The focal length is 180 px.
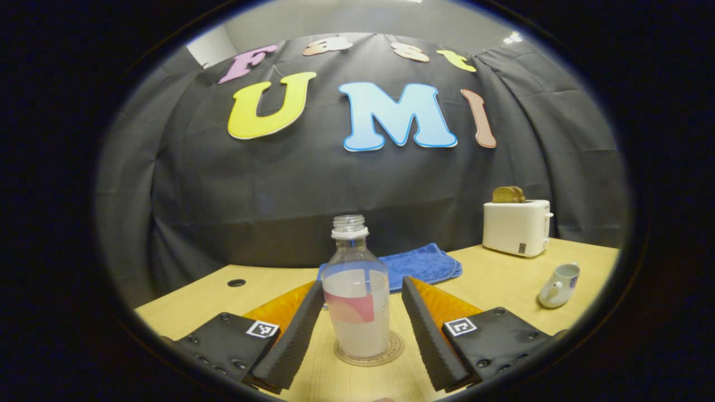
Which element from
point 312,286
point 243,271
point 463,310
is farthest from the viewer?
point 243,271

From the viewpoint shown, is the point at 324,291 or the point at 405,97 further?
the point at 405,97

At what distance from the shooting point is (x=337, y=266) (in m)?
0.14

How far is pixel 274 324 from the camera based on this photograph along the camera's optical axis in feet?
0.24

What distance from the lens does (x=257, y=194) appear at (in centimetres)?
47.7

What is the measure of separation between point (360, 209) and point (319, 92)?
0.47m

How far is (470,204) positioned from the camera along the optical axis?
0.52m

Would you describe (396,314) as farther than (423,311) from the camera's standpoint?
Yes

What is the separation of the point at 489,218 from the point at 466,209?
0.296 feet

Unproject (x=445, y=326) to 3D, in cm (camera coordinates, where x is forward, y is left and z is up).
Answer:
(6.4, -4.5, -7.2)

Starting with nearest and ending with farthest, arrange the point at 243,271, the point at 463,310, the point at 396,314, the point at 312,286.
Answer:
the point at 463,310 < the point at 312,286 < the point at 396,314 < the point at 243,271

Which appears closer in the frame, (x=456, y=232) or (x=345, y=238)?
(x=345, y=238)

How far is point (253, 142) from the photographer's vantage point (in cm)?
47.0

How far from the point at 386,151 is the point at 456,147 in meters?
0.26

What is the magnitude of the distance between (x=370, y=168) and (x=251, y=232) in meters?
0.43

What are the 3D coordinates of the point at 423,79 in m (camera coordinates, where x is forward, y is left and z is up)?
(0.508, -0.259, 0.568)

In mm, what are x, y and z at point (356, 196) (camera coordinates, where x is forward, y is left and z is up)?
(496, 6, 25)

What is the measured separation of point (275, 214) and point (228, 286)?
0.29 m

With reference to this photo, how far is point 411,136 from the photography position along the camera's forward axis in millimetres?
503

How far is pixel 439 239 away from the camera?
0.52 m

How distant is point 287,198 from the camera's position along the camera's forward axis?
48.4 centimetres

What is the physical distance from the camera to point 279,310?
0.291 feet

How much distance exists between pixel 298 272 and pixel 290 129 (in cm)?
49.8
